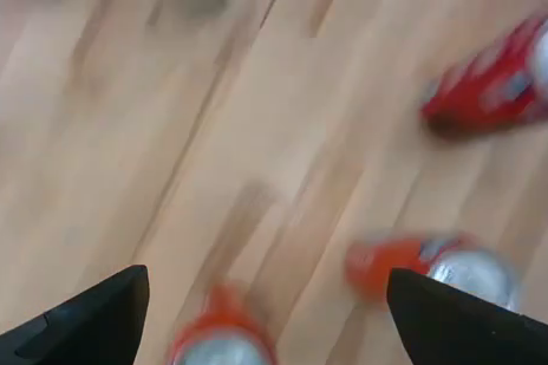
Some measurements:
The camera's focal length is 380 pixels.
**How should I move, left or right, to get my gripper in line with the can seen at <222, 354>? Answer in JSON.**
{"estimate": "left"}

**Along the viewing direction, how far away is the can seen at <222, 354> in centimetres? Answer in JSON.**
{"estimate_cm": 19.9}

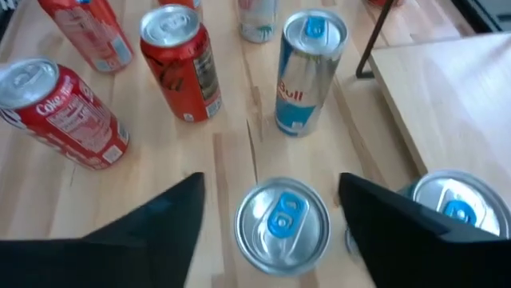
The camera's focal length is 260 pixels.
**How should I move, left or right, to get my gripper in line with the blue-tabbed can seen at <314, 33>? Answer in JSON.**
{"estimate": "right"}

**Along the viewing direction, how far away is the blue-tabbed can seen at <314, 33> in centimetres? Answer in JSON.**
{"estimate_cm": 20.4}

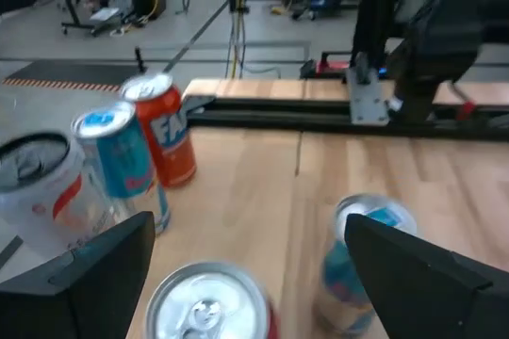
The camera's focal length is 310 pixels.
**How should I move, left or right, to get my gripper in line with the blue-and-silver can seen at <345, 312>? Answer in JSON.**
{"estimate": "right"}

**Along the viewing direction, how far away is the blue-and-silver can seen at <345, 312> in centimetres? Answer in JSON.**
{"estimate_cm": 23.8}

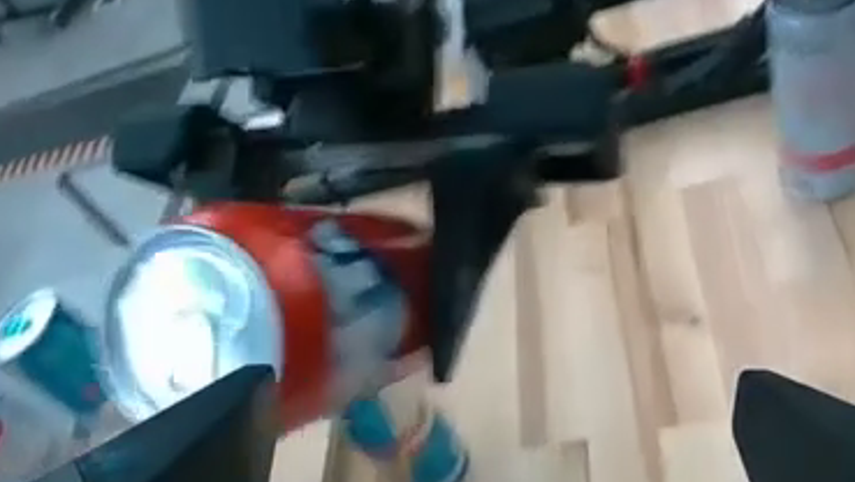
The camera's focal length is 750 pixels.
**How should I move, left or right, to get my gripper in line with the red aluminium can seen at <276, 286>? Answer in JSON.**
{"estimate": "left"}

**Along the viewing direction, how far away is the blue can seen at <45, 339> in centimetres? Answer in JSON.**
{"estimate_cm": 45.3}

